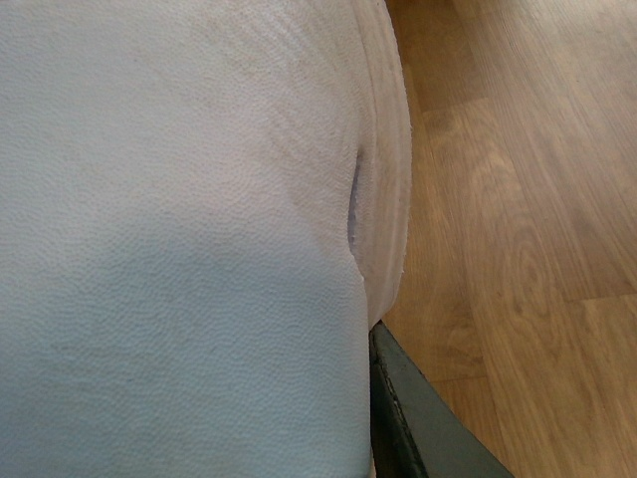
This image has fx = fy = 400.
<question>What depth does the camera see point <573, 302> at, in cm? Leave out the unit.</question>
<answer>40.0</answer>
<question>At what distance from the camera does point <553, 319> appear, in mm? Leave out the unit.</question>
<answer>404</answer>
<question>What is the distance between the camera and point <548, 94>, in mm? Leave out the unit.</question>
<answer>519</answer>
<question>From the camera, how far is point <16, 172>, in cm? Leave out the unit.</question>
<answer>6.0</answer>
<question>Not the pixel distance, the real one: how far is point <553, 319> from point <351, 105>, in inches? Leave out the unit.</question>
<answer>16.3</answer>
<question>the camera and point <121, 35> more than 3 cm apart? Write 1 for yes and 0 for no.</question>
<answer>1</answer>
